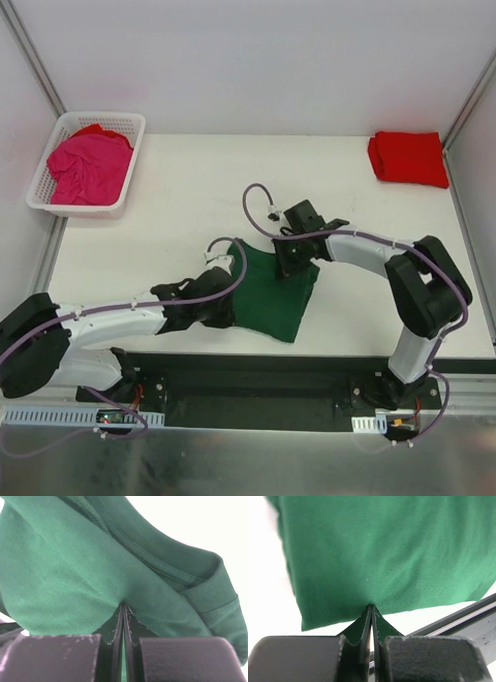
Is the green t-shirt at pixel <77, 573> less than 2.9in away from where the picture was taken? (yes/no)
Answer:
No.
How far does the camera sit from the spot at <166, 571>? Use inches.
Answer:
About 5.2in.
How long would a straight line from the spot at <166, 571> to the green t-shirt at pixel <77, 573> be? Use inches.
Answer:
Just about 3.1in.
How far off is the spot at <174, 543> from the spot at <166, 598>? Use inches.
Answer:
Roughly 1.8in in a straight line.
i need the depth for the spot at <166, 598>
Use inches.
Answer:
5.2in from the camera.
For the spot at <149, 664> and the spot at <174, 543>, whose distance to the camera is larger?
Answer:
It would be the spot at <174, 543>.
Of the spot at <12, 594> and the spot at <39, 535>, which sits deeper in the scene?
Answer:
The spot at <12, 594>, it's more distant.
